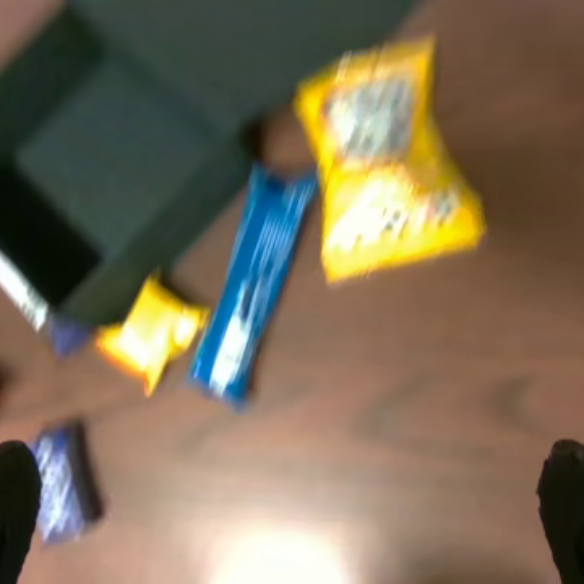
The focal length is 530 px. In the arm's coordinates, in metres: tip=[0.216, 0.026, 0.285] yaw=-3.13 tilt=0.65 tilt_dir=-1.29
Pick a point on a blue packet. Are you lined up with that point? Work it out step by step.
Blue packet: pixel (278, 200)
Where the gripper would land if lowered vertically: (365, 416)
Gap right in the image ≈ -0.058 m
Gap up in the image ≈ 0.158 m
Image right, in the arm's axes = (cos(yaw), sin(yaw)) = (cos(-3.13), sin(-3.13)) = (-1.000, -0.012)
Image up, in the arm's axes = (-sin(yaw), cos(yaw)) = (0.012, -1.000)
Move = gap right × image right + gap up × image up = -0.058 × (-1.000, -0.012) + 0.158 × (0.012, -1.000) = (0.060, -0.157) m
Target = tip + move = (0.216, 0.026) + (0.060, -0.157) = (0.276, -0.131) m
Distance to move = √(0.060² + (-0.157)²) = 0.168 m
Lined up (within 0.02 m)? 0.168 ≥ 0.02, so no
